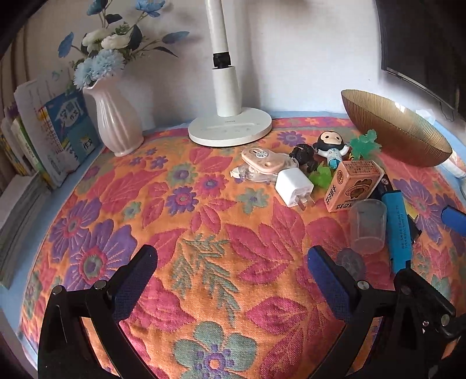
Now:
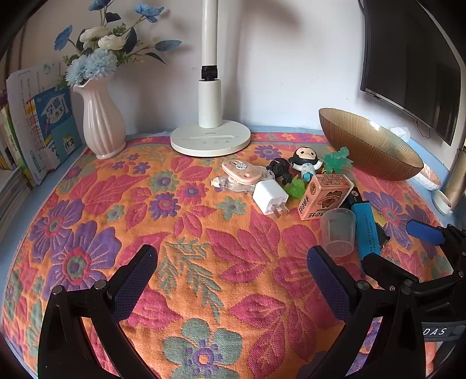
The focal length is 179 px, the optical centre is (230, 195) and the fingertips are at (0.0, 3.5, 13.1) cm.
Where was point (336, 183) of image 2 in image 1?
[365, 171]
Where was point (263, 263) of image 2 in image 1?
[285, 262]
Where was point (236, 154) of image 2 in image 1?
[257, 142]
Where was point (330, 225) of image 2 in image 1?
[359, 218]
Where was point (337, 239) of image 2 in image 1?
[366, 234]
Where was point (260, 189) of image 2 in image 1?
[282, 179]
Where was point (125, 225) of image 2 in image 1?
[141, 223]
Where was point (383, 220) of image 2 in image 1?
[414, 211]
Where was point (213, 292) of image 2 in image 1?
[230, 294]
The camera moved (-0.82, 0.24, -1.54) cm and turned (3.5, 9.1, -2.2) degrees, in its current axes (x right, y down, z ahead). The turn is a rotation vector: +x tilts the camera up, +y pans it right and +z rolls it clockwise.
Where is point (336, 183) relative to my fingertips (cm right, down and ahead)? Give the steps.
Same point in image 1: (365, 171)
Lens distortion: too large to triangulate
Depth ≈ 15.2 cm
Right of the camera ≈ 10.3 cm
Down from the camera ≈ -1.1 cm
From the fingertips = (right, down, depth) − fingertips = (10.3, -1.1, 15.2) − (0.0, 3.5, 13.1) = (10.3, -4.6, 2.1) cm
Between the fingers? no
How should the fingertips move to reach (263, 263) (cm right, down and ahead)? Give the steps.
Same point in image 1: (285, 262)
Lens distortion: small
With the camera's turn undone = (285, 262) rotated by (-3.5, -9.1, 2.2) degrees = (253, 274)
Shift in y = 274 − 263 = 11 px
Pixels from centre = 274 − 195 = 79 px
Depth = (focal length × move down − pixels from centre × move ahead) / shift = (179 × 0.24 − 79 × (-1.54)) / 11 = (42.96 − (-121.66)) / 11 = 164.62 / 11 = 15.0 cm
Right of the camera ≈ 2.9 cm
Down from the camera ≈ 6.2 cm
From the fingertips = (right, down, depth) − fingertips = (2.9, 6.2, 15.0) − (0.0, 3.5, 13.1) = (2.9, 2.7, 1.9) cm
Between the fingers? no
